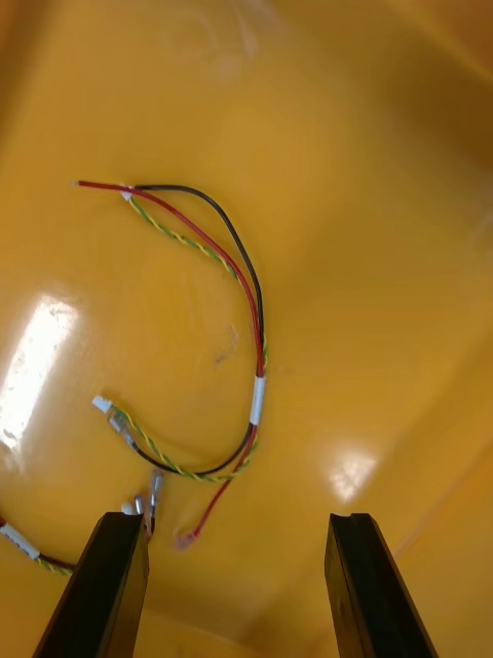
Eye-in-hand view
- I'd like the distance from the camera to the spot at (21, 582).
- around 0.205 m
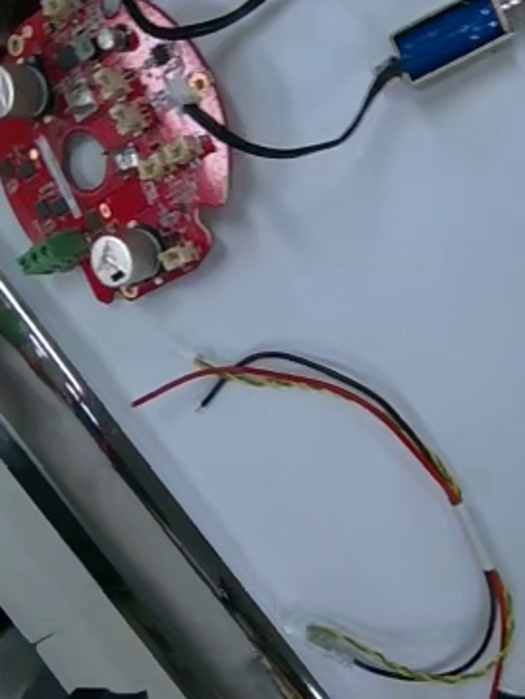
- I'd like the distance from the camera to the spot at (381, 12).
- around 0.210 m
